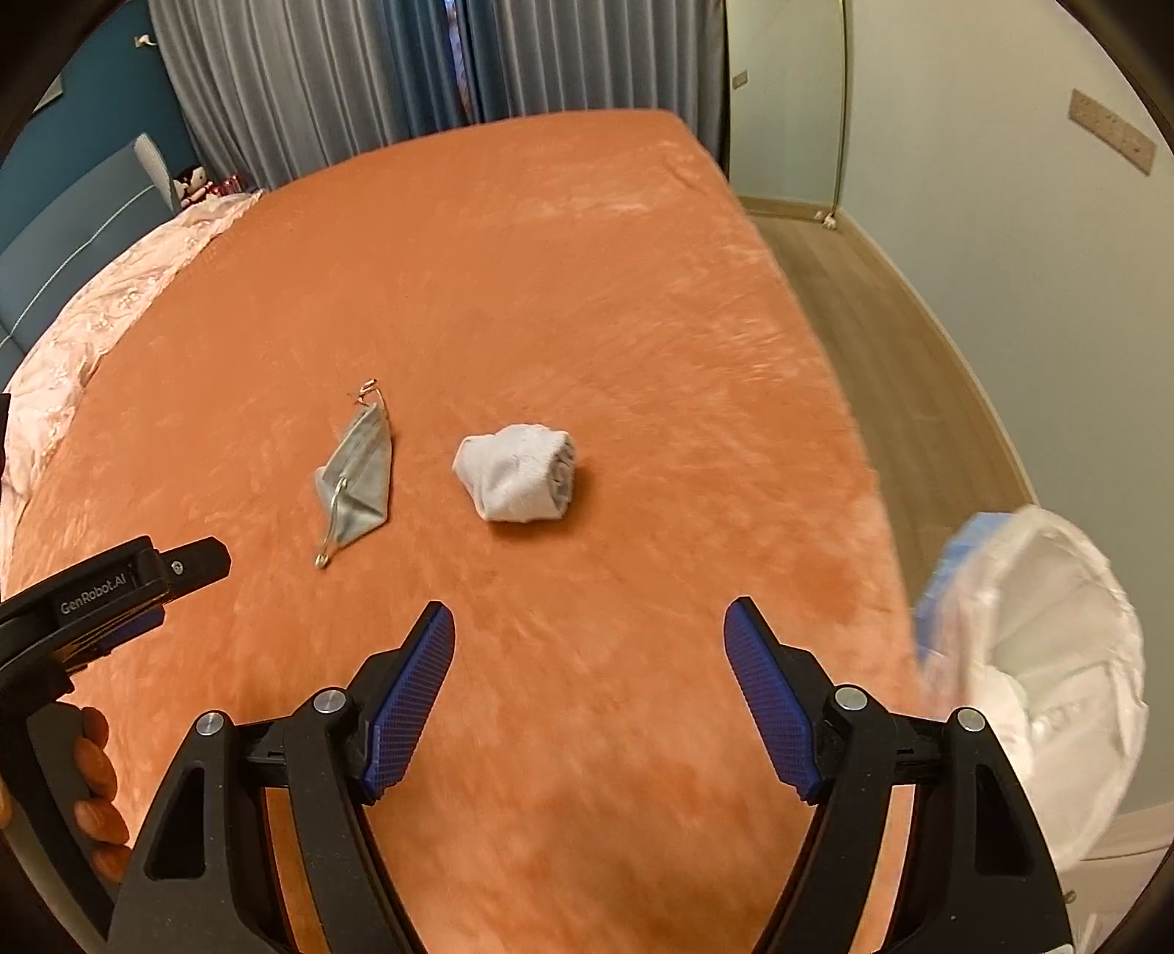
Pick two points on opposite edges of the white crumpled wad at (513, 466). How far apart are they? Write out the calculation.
True size: about 5.6 cm
Edges: (513, 424), (513, 522)
Size in the image = 522 - 424 = 98 px
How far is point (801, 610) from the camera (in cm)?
22.8
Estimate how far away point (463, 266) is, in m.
0.45
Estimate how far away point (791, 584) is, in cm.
23.6
